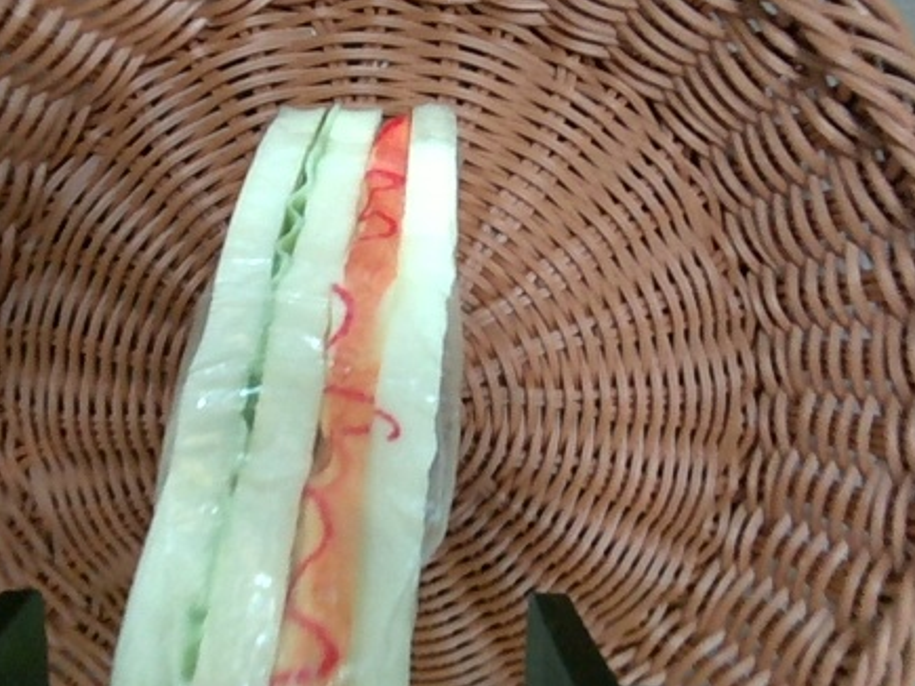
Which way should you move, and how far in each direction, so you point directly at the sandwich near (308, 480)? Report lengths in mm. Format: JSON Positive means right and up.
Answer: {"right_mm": 4, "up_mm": 31}
